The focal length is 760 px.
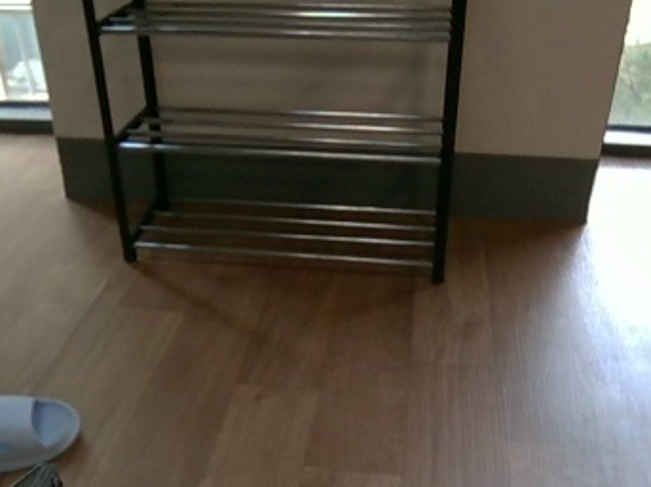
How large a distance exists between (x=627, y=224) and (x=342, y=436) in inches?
29.75

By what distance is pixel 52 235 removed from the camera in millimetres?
1250

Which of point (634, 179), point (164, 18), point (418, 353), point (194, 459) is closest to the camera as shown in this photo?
point (194, 459)

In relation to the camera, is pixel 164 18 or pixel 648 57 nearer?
pixel 164 18

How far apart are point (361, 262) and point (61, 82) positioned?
621 millimetres

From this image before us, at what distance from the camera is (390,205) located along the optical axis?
1357 mm

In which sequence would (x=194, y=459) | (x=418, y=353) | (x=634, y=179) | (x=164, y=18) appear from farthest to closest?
(x=634, y=179) → (x=164, y=18) → (x=418, y=353) → (x=194, y=459)

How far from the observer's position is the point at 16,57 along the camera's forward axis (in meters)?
1.758

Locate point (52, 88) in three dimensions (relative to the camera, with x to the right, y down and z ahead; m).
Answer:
(-0.479, -0.271, 1.349)

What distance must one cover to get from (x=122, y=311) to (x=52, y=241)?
262mm

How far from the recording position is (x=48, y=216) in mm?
1309

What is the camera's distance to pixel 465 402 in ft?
2.885

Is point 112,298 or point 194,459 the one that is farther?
point 112,298

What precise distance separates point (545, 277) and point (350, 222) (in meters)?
0.353

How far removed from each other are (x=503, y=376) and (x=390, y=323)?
7.07 inches

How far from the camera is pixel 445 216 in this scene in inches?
46.79

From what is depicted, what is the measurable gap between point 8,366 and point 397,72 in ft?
2.414

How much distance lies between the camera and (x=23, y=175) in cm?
147.7

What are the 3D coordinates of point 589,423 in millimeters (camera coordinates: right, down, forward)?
(301, 206, 849)

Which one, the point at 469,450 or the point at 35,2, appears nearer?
the point at 469,450

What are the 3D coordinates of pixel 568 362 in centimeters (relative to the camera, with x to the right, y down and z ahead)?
(31.0, 15.3, 95.6)

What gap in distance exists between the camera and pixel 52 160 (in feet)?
5.052

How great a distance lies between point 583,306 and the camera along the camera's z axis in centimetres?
108.5
